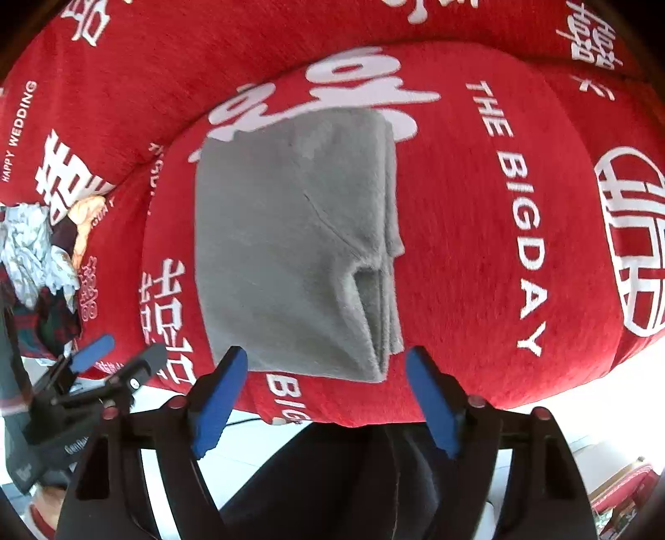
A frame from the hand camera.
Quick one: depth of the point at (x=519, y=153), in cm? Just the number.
18.4

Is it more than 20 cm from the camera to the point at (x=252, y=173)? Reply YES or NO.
YES

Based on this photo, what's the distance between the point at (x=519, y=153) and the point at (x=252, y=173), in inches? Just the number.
12.3

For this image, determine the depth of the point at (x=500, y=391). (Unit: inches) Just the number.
8.0

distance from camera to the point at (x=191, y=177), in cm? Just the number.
36.8

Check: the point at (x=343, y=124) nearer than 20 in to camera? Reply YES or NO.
YES

